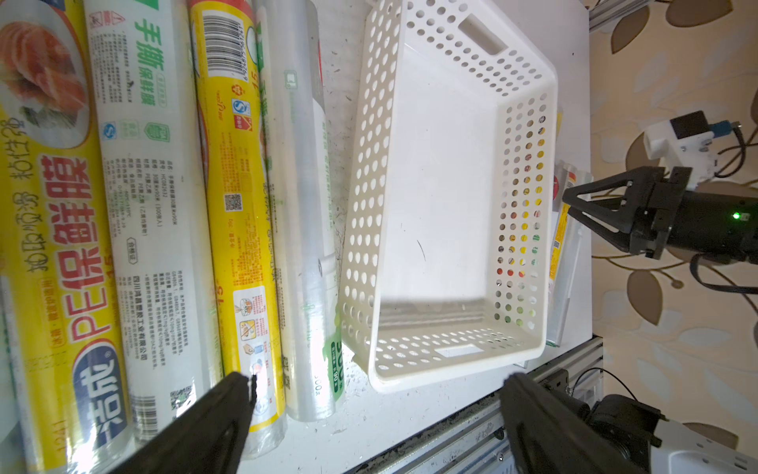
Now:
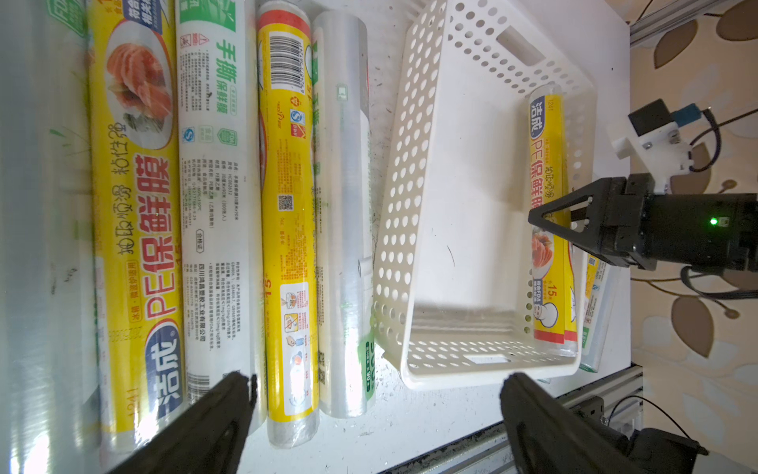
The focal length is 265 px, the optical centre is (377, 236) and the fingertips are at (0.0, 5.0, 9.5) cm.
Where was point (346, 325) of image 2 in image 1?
[309, 327]
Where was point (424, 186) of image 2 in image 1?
[386, 185]
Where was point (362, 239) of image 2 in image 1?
[321, 237]
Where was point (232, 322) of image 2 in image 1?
[178, 337]
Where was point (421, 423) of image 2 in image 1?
[395, 413]
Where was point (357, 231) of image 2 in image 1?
[316, 229]
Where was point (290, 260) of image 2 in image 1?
[242, 264]
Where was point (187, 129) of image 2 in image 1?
[106, 124]
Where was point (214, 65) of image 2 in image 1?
[134, 49]
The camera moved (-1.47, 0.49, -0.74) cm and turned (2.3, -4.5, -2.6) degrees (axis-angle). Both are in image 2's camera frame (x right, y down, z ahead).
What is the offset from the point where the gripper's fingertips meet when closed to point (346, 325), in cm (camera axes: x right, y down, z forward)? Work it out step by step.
Match in image 1: (309, 327)
Lens distortion: small
With the camera's turn undone = (309, 327) rotated by (-2.3, 4.5, 2.6) degrees = (326, 335)
Parallax in x = 326 − 346 = -20 px
Pixels from centre = 326 − 377 = -51 px
Depth = (focal length × move right − pixels from centre × move ahead) ÷ parallax = (265 × (-1.47) − (-51) × (-0.74)) ÷ (-20) = (-389.55 − 37.74) ÷ (-20) = -427.29 ÷ (-20) = 21.4 cm
Right of the camera ≈ -2.6 cm
Down from the camera ≈ 6.7 cm
From the fingertips = (right, down, depth) − fingertips = (-2.6, 6.7, 21.4) − (0.0, 5.0, 9.5) = (-2.6, 1.7, 11.9) cm
Would the fingertips close on that exact spot? no
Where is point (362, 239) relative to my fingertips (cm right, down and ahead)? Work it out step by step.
Match in image 1: (321, 237)
Lens distortion: small
With the camera's turn undone = (321, 237) rotated by (-2.3, 4.5, 2.6) degrees = (342, 246)
Parallax in x = 342 − 362 = -20 px
Pixels from centre = 342 − 377 = -35 px
Depth = (focal length × move right − pixels from centre × move ahead) ÷ parallax = (265 × (-1.47) − (-35) × (-0.74)) ÷ (-20) = (-389.55 − 25.9) ÷ (-20) = -415.45 ÷ (-20) = 20.8 cm
Right of the camera = (x − centre x) × depth ÷ focal length = (362 − 377) × 20.8 ÷ 265 = -1.2 cm
Down from the camera = (y − centre y) × depth ÷ focal length = (239 − 236) × 20.8 ÷ 265 = 0.2 cm
From the fingertips = (right, down, depth) − fingertips = (-1.2, 0.2, 20.8) − (0.0, 5.0, 9.5) = (-1.2, -4.8, 11.3) cm
Would the fingertips close on that exact spot? no
